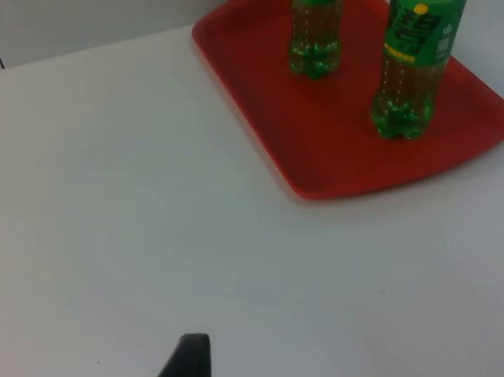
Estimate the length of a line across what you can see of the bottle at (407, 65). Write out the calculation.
True size: about 5.6 cm
Opposite edges: (383, 61), (443, 71)
Size in the image = sqrt((443 - 383)^2 + (71 - 61)^2) = 61 px
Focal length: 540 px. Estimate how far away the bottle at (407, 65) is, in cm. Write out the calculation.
Depth = focal length * true size / size in the image = 540 * 5.6 / 61 = 49.6 cm
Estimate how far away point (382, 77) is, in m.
0.544
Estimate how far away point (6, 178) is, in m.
0.577
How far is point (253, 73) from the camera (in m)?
0.661
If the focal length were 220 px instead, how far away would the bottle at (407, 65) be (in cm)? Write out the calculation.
Depth = focal length * true size / size in the image = 220 * 5.6 / 61 = 20.2 cm
